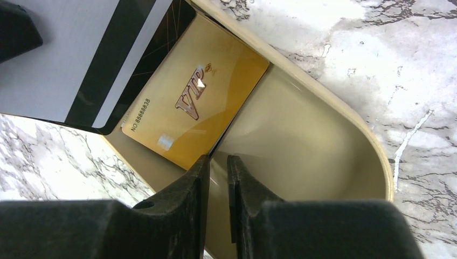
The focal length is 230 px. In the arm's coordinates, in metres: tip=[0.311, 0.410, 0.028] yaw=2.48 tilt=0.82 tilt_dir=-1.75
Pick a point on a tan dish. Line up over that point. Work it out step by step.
Tan dish: pixel (305, 144)
Spot straight below the gripper: (222, 158)
Gap right in the picture ≈ 0.051 m
Gap up in the picture ≈ 0.013 m
Picture right, in the arm's axes = (cos(yaw), sin(yaw)) = (cos(2.48), sin(2.48)) = (-0.789, 0.614)
Picture up, in the arm's axes = (-sin(yaw), cos(yaw)) = (-0.614, -0.789)
Move = gap right × picture right + gap up × picture up = 0.051 × (-0.789, 0.614) + 0.013 × (-0.614, -0.789) = (-0.048, 0.021) m
Target = tip + move = (0.311, 0.410) + (-0.048, 0.021) = (0.263, 0.431) m
Distance to move = √((-0.048)² + 0.021²) = 0.052 m
Lined up before moving (within 0.02 m)? 0.052 ≥ 0.02, so no
